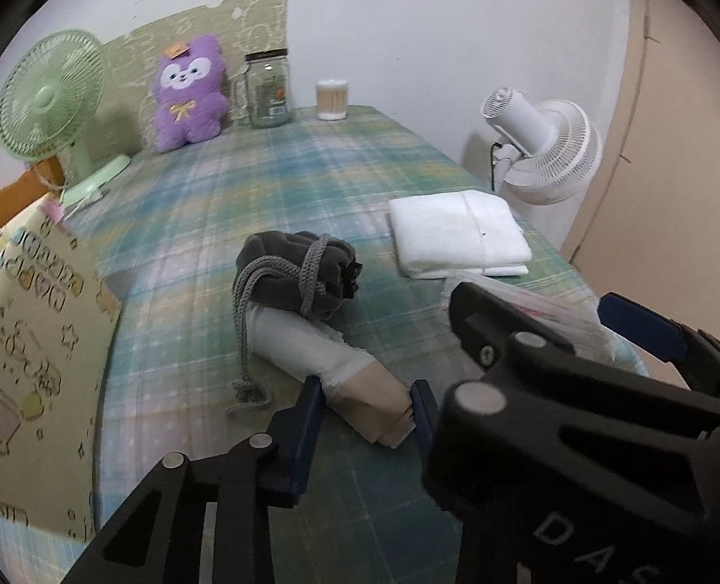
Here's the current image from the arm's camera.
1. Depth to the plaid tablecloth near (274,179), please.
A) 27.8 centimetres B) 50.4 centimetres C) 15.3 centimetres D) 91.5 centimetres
A
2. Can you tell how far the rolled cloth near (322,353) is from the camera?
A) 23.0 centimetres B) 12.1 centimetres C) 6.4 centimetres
B
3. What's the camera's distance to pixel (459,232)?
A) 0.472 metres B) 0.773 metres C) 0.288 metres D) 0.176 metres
D
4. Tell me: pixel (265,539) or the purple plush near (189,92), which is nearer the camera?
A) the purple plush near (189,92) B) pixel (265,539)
B
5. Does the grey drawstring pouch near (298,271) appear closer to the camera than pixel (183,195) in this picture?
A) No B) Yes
B
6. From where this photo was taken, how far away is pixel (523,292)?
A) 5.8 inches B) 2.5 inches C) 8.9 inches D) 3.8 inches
A
